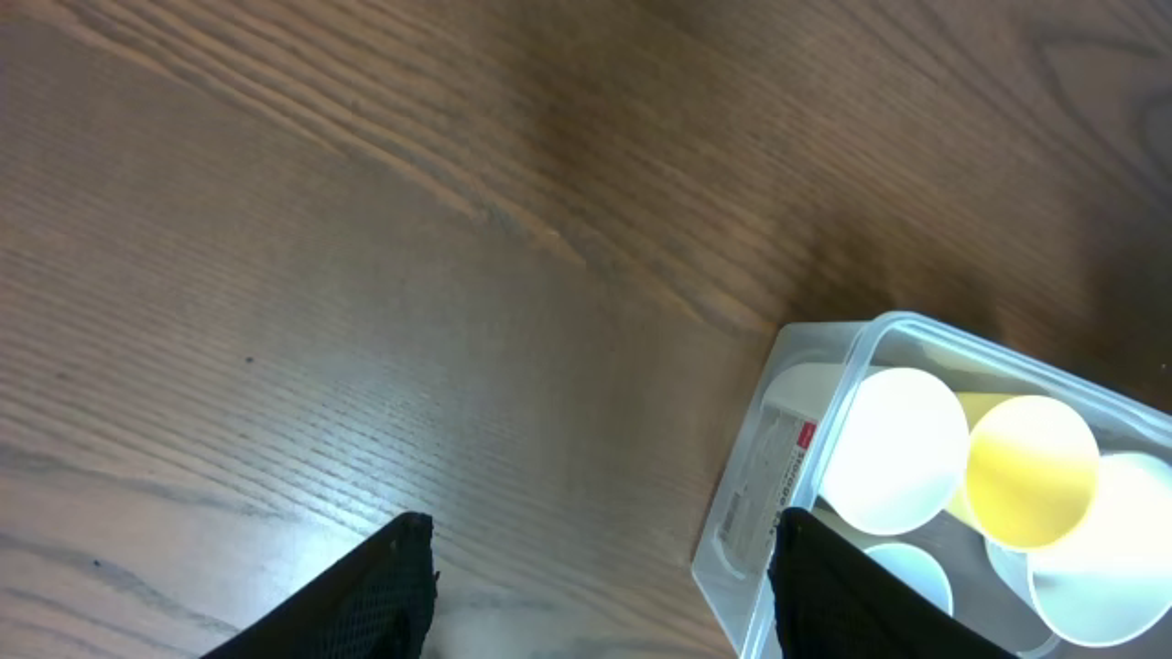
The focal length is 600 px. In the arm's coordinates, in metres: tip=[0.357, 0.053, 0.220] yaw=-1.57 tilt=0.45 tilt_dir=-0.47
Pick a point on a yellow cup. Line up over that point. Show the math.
Yellow cup: pixel (1022, 496)
Spot straight below the gripper: (496, 369)
Gap right in the picture ≈ 0.257 m
Gap up in the picture ≈ -0.059 m
Picture right, in the arm's axes = (cos(yaw), sin(yaw)) = (cos(-1.57), sin(-1.57)) = (0.001, -1.000)
Picture up, in the arm's axes = (-sin(yaw), cos(yaw)) = (1.000, 0.001)
Move = gap right × picture right + gap up × picture up = 0.257 × (0.001, -1.000) + (-0.059) × (1.000, 0.001) = (-0.059, -0.257) m
New position = tip + move = (0.357, 0.053) + (-0.059, -0.257) = (0.298, -0.204) m
Distance to move = √((-0.059)² + (-0.257)²) = 0.264 m
Already lined up (within 0.02 m)? 0.264 ≥ 0.02, so no
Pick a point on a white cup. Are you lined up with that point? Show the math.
White cup: pixel (892, 476)
Spot straight below the gripper: (496, 369)
Gap right in the picture ≈ 0.175 m
Gap up in the picture ≈ -0.042 m
Picture right, in the arm's axes = (cos(yaw), sin(yaw)) = (cos(-1.57), sin(-1.57)) = (0.001, -1.000)
Picture up, in the arm's axes = (-sin(yaw), cos(yaw)) = (1.000, 0.001)
Move = gap right × picture right + gap up × picture up = 0.175 × (0.001, -1.000) + (-0.042) × (1.000, 0.001) = (-0.042, -0.175) m
New position = tip + move = (0.357, 0.053) + (-0.042, -0.175) = (0.315, -0.122) m
Distance to move = √((-0.042)² + (-0.175)²) = 0.180 m
Lined up (within 0.02 m)? 0.180 ≥ 0.02, so no
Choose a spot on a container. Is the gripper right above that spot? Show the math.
Container: pixel (782, 449)
Spot straight below the gripper: (496, 369)
Gap right in the picture ≈ 0.133 m
Gap up in the picture ≈ -0.033 m
Picture right, in the arm's axes = (cos(yaw), sin(yaw)) = (cos(-1.57), sin(-1.57)) = (0.001, -1.000)
Picture up, in the arm's axes = (-sin(yaw), cos(yaw)) = (1.000, 0.001)
Move = gap right × picture right + gap up × picture up = 0.133 × (0.001, -1.000) + (-0.033) × (1.000, 0.001) = (-0.033, -0.133) m
New position = tip + move = (0.357, 0.053) + (-0.033, -0.133) = (0.324, -0.080) m
Distance to move = √((-0.033)² + (-0.133)²) = 0.137 m
Lined up (within 0.02 m)? 0.137 ≥ 0.02, so no
